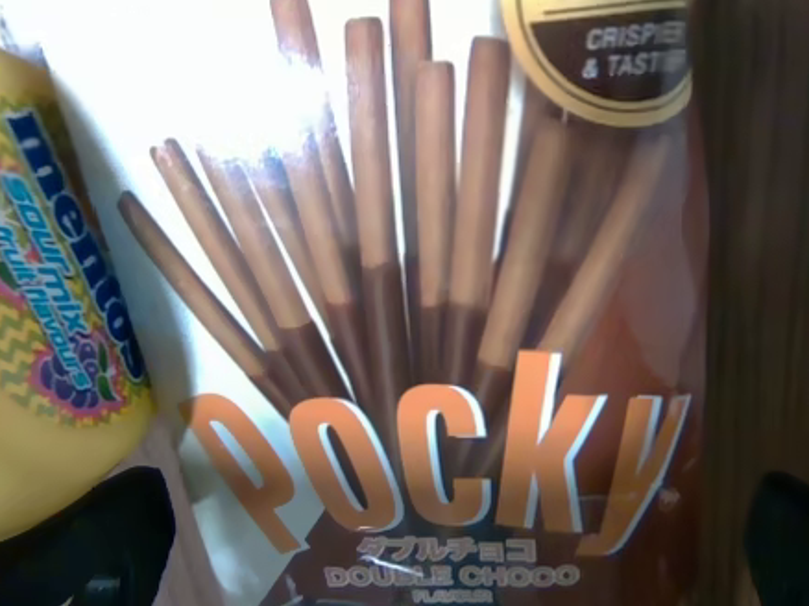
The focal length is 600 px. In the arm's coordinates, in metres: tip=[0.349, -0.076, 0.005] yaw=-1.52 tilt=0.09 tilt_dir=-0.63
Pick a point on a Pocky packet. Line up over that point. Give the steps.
Pocky packet: at (449, 326)
Where the gripper would land: (447, 501)
Error right in the image ≈ -0.001 m
Error up in the image ≈ 0.039 m
Image right, in the arm's axes = (cos(yaw), sin(yaw)) = (cos(-1.52), sin(-1.52)) = (0.051, -0.999)
Image up, in the arm's axes = (-sin(yaw), cos(yaw)) = (0.999, 0.051)
Move = error right · image right + error up · image up = -0.001 · (0.051, -0.999) + 0.039 · (0.999, 0.051) = (0.039, 0.003) m
Goal = tip + move = (0.349, -0.076) + (0.039, 0.003) = (0.388, -0.073) m
Length of the move = √(0.039² + 0.003²) = 0.039 m
Lined up before the move (within 0.02 m)? 0.039 ≥ 0.02, so no
